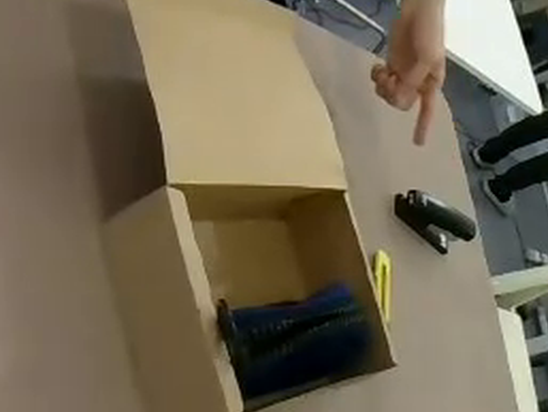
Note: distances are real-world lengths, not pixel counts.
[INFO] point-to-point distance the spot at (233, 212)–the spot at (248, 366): 7.6 inches
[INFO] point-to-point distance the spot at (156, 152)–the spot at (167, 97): 3.9 inches
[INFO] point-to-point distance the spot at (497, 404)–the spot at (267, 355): 22.7 inches
